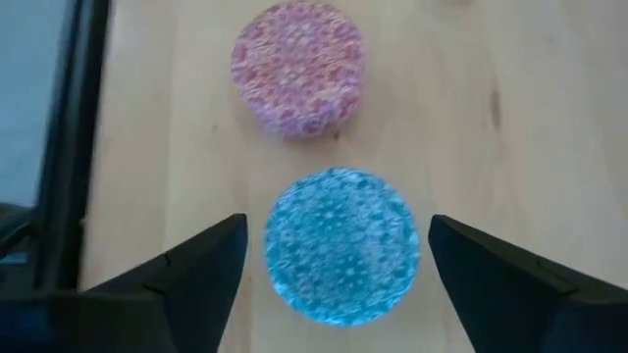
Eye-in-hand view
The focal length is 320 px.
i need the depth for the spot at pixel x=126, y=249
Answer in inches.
6.8 in
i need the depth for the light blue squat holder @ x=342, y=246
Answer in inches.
4.3 in
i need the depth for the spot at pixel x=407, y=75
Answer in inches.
7.1 in
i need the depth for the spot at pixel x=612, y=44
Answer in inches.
6.9 in
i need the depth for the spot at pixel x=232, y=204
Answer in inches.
6.8 in
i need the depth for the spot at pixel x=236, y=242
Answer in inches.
3.7 in
